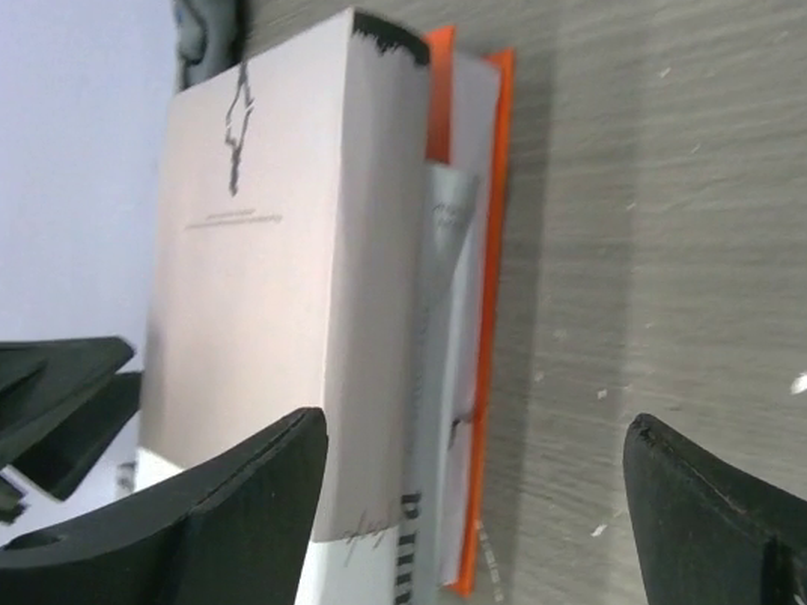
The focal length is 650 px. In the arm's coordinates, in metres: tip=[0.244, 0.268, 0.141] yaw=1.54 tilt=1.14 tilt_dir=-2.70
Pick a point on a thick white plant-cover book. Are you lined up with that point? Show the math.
Thick white plant-cover book: pixel (282, 330)
Going straight down, the gripper lands at: (717, 411)
Error right in the image ≈ -0.116 m
Error up in the image ≈ 0.031 m
Image right, in the arm's axes = (cos(yaw), sin(yaw)) = (cos(1.54), sin(1.54)) = (0.031, 1.000)
Image up, in the arm's axes = (-sin(yaw), cos(yaw)) = (-1.000, 0.031)
Move = error right × image right + error up × image up = -0.116 × (0.031, 1.000) + 0.031 × (-1.000, 0.031) = (-0.035, -0.115) m
New position = tip + move = (0.244, 0.268) + (-0.035, -0.115) = (0.209, 0.153) m
Length of the move = √((-0.035)² + (-0.115)²) = 0.120 m
Lined up (within 0.02 m)? 0.120 ≥ 0.02, so no
